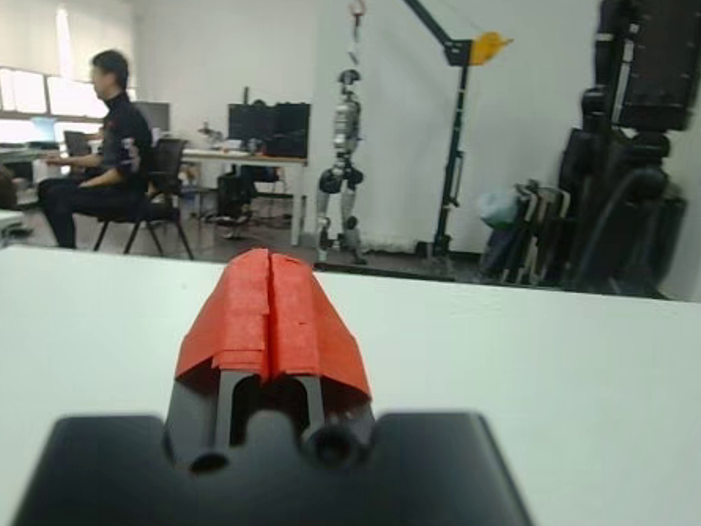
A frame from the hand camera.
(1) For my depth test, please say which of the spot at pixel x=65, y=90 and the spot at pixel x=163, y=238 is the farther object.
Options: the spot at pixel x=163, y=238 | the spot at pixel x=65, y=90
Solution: the spot at pixel x=65, y=90
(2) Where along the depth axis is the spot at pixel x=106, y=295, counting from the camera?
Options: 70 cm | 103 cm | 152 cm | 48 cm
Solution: 48 cm
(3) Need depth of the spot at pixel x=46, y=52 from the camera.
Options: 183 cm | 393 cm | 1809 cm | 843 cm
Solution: 393 cm
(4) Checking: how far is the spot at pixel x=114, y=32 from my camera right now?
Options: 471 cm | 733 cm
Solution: 471 cm
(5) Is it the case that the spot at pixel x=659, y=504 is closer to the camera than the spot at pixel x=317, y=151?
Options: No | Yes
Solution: Yes
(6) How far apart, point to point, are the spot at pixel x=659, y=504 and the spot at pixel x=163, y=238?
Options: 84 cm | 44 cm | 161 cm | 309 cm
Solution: 309 cm
